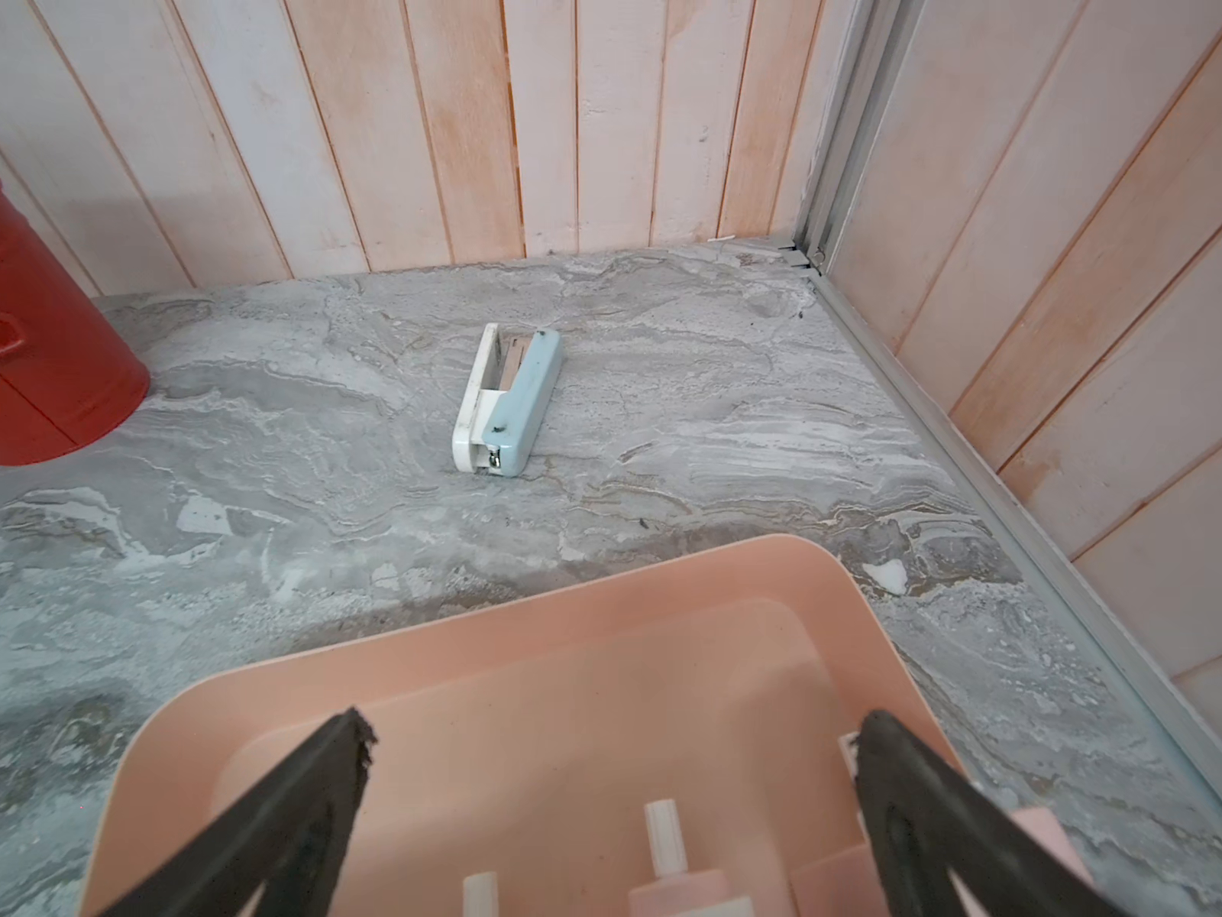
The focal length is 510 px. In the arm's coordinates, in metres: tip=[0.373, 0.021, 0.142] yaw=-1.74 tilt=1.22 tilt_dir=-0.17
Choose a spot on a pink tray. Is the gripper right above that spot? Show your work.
Pink tray: pixel (680, 679)
Spot straight below the gripper: (617, 852)
Error right in the picture ~ 0.027 m
Error up in the picture ~ 0.057 m
Picture right, in the arm's axes = (cos(yaw), sin(yaw)) = (cos(-1.74), sin(-1.74)) = (-0.168, -0.986)
Picture up, in the arm's axes = (-sin(yaw), cos(yaw)) = (0.986, -0.168)
Move = error right * picture right + error up * picture up = 0.027 * (-0.168, -0.986) + 0.057 * (0.986, -0.168) = (0.052, -0.036) m
Goal = tip + move = (0.373, 0.021) + (0.052, -0.036) = (0.425, -0.015) m
Distance to move = sqrt(0.052**2 + (-0.036)**2) = 0.063 m
Lined up (within 0.02 m)? 0.063 >= 0.02, so no
